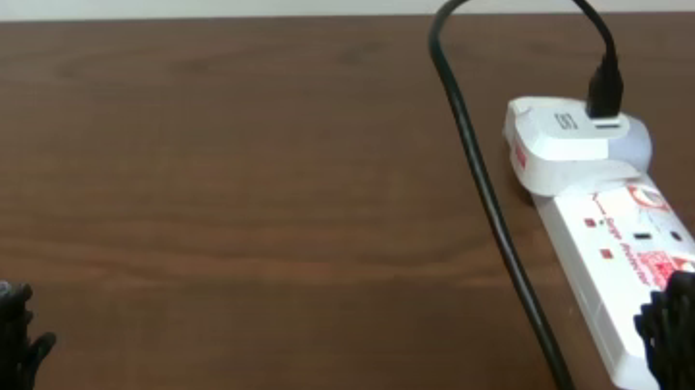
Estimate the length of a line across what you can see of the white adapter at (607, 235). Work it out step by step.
Actual span ≈ 6.5 cm
Opposite edges: (561, 258), (669, 207)
Span in pixels = √((669 - 561)² + (258 - 207)²) = 119 px
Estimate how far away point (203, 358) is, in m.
0.287
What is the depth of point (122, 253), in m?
0.346
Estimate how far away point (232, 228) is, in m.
0.360
